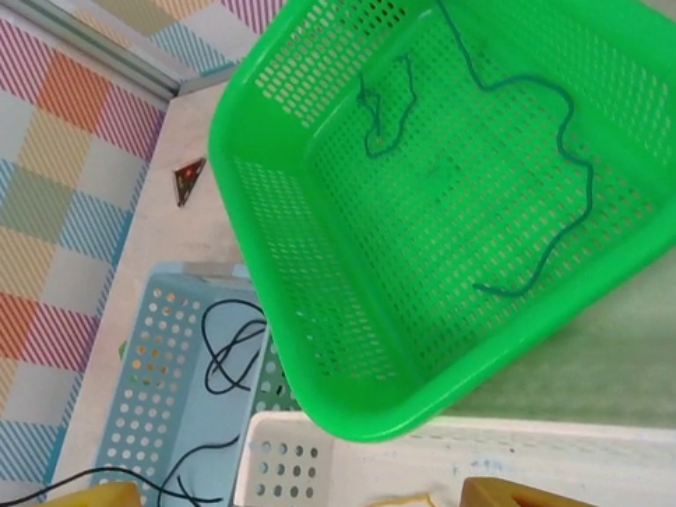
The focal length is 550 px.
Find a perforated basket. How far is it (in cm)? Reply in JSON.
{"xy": [381, 218], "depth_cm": 45.5}
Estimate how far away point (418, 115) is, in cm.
45.7
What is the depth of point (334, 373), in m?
0.355
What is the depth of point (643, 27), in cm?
24.9
